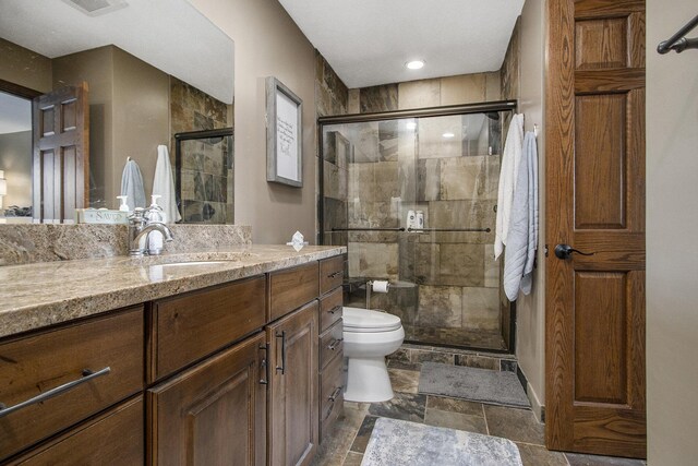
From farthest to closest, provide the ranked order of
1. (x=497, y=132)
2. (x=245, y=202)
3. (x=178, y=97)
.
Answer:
(x=497, y=132)
(x=245, y=202)
(x=178, y=97)

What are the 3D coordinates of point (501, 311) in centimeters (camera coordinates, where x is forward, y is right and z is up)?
(295, 130, -67)

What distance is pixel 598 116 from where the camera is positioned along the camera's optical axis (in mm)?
1642

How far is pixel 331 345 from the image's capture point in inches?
63.4

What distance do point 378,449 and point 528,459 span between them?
670mm

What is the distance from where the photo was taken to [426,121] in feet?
10.2

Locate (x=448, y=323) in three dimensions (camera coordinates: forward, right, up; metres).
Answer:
(3.26, 0.94, -0.85)

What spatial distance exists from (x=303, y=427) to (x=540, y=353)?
4.30 ft

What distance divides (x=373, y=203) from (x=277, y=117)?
1458 mm

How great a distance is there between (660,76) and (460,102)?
2619 mm

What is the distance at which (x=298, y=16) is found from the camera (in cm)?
238

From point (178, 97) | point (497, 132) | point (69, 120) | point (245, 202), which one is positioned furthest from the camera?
point (497, 132)

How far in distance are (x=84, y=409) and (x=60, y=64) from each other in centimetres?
101

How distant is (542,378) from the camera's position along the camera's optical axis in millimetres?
1810

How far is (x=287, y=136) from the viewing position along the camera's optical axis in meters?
2.30

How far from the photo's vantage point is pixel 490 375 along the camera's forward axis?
2.45 metres

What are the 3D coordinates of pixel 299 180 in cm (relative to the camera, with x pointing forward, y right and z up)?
(249, -36, 38)

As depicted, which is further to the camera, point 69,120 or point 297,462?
point 297,462

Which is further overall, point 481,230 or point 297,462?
point 481,230

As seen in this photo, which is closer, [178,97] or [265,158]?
[178,97]

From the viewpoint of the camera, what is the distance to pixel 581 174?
1659mm

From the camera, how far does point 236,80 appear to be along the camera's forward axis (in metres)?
1.81

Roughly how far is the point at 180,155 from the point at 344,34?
1.75 metres
